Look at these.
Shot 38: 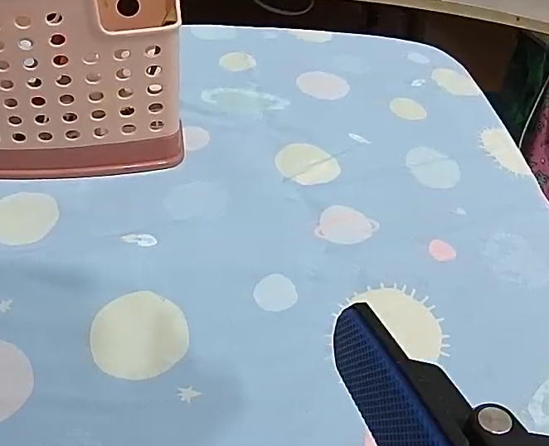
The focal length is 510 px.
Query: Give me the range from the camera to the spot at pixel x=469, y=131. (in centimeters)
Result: Looks like 43.1 centimeters.
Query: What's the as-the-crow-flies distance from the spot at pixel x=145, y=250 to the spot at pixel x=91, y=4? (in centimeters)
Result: approx 14.9 centimeters
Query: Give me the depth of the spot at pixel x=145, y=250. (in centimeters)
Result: It's 30.1 centimeters away.
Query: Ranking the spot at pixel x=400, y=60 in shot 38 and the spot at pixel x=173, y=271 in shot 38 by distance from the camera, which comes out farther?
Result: The spot at pixel x=400, y=60 in shot 38 is the farther one.
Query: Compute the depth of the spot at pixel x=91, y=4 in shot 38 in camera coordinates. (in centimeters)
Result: Approximately 25.8 centimeters.
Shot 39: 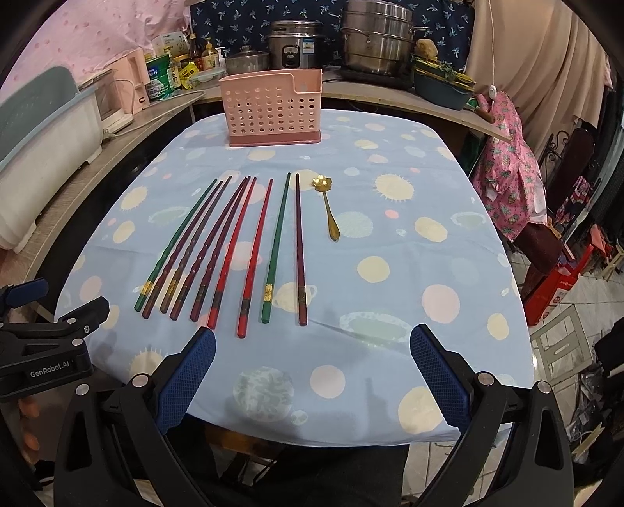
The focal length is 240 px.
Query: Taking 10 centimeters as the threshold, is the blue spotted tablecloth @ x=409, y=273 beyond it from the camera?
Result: Yep.
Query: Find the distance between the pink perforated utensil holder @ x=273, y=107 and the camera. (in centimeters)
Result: Maybe 36.7 centimeters.
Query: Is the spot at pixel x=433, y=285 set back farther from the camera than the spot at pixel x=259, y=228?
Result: Nope.
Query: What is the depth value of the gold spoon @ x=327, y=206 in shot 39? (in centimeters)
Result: About 31.7 centimeters from the camera.
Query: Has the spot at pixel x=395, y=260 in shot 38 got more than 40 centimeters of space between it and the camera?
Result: Nope.
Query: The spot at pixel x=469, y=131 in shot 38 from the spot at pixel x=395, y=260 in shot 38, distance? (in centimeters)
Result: I get 18.0 centimeters.
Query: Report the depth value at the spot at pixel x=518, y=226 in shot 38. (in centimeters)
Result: Approximately 35.6 centimeters.
